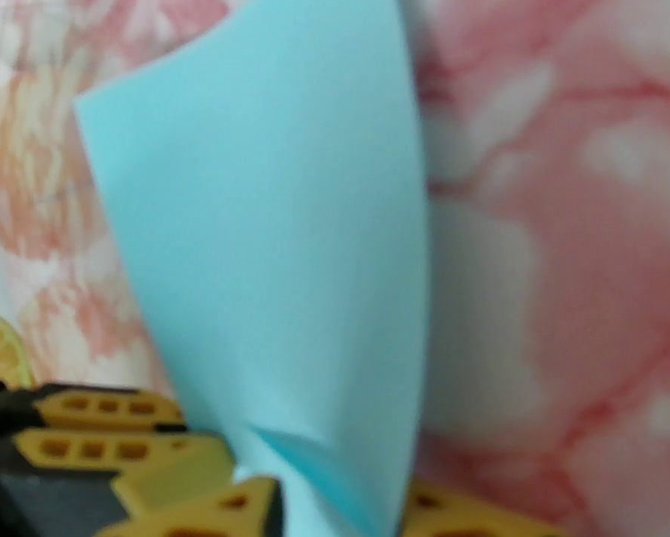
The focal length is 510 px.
Q1. Which sits in front relative to the camera, the spot at (539, 197) or the spot at (69, 407)?
A) the spot at (539, 197)
B) the spot at (69, 407)
A1. A

Q2. If you measured straight from the spot at (296, 325) to the spot at (69, 407) with a ruler, what would you get?
A) 20.9 centimeters
B) 44.7 centimeters
C) 95.9 centimeters
D) 9.7 centimeters
A2. D

Q3. i need the depth for the spot at (563, 443)
A) 3.9 centimeters
B) 7.1 centimeters
A3. B

Q4. how far away is the spot at (441, 141) from the spot at (563, 443)
A) 10.7 centimeters
B) 5.2 centimeters
A4. B

Q5. Depth check: which is nearer the camera, the spot at (398, 135) or the spot at (296, 325)?
A) the spot at (296, 325)
B) the spot at (398, 135)
A5. B

Q6. Compute the depth of the spot at (441, 141) in camera coordinates.
A) 7.4 centimeters
B) 1.6 centimeters
C) 4.4 centimeters
D) 2.6 centimeters
A6. A

Q7. The spot at (505, 342) is how far from the camera?
A) 4.0 centimeters
B) 7.5 centimeters
C) 14.1 centimeters
D) 26.6 centimeters
A7. B

